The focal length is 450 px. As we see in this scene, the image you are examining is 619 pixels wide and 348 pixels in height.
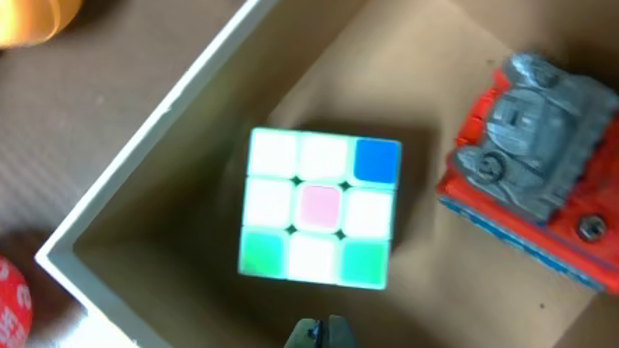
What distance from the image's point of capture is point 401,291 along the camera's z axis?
8.72 inches

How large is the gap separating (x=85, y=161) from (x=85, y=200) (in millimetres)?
118

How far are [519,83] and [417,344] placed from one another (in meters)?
0.131

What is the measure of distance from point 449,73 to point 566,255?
0.332 feet

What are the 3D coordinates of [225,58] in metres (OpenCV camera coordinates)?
(-0.024, -0.034, 0.134)

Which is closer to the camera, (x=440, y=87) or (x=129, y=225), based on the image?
(x=129, y=225)

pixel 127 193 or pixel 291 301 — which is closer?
pixel 127 193

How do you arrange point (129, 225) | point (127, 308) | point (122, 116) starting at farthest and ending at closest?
1. point (122, 116)
2. point (129, 225)
3. point (127, 308)

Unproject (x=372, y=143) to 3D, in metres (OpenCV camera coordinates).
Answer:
(0.024, -0.011, 0.170)

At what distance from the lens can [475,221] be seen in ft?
0.667

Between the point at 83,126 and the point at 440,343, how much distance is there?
212 mm

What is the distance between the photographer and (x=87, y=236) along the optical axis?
0.467 ft

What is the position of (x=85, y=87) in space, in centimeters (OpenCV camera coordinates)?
(-11.6, -4.5, 23.9)

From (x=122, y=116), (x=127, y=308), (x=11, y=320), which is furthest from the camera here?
(x=122, y=116)

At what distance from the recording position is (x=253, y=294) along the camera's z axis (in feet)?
0.740

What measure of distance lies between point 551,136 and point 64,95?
0.754 ft

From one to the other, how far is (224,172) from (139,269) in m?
0.071

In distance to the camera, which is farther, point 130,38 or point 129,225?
point 130,38

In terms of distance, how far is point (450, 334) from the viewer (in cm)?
21.9

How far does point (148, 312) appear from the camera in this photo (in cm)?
14.7

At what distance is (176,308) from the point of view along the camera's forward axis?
0.168 m

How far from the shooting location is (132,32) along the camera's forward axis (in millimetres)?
239

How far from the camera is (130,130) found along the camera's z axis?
23.6cm
